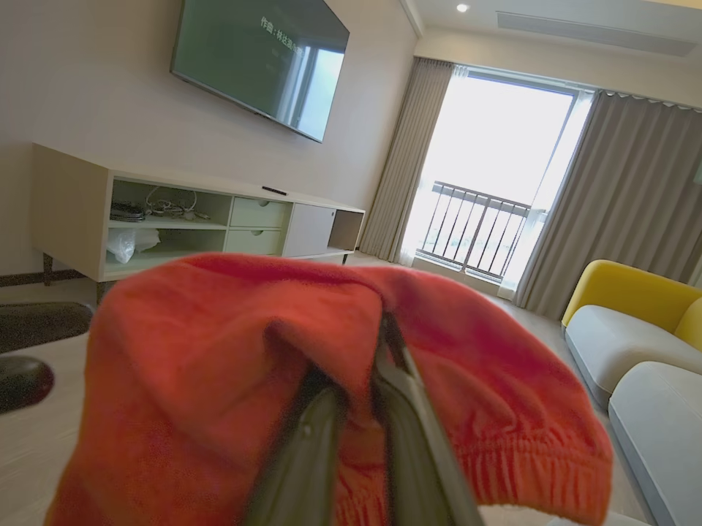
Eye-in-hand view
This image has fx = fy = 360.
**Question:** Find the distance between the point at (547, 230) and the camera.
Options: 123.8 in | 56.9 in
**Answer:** 123.8 in

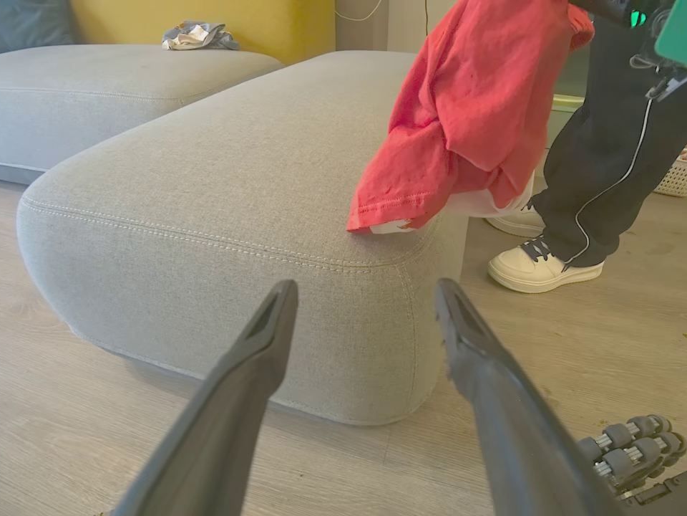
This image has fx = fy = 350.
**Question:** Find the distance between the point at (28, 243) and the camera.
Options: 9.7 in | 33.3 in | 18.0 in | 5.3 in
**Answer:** 18.0 in

